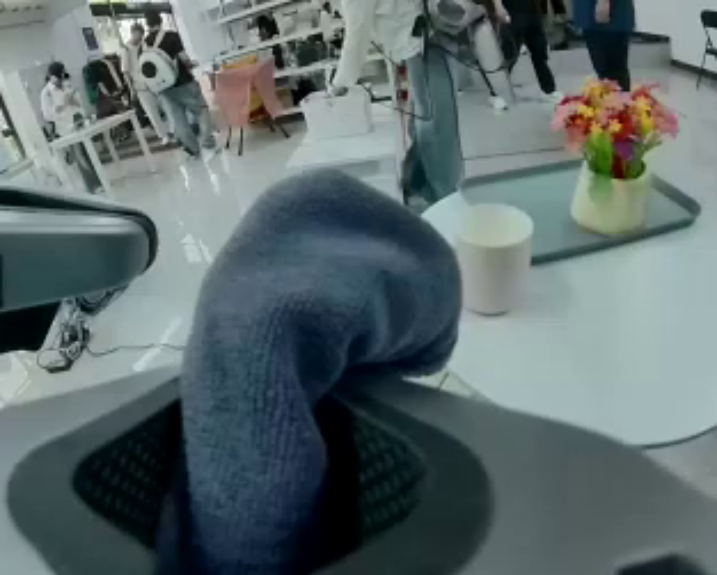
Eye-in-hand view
Which has the larger depth value, the point at (x=120, y=328) or the point at (x=211, y=24)?
the point at (x=211, y=24)
Which has the larger depth value, the point at (x=317, y=182) or the point at (x=124, y=26)?
the point at (x=124, y=26)
Which has the larger depth value, the point at (x=262, y=248) or the point at (x=241, y=170)?
the point at (x=241, y=170)
Please verify whether the lens is less than 470 centimeters from the point at (x=477, y=117).
yes
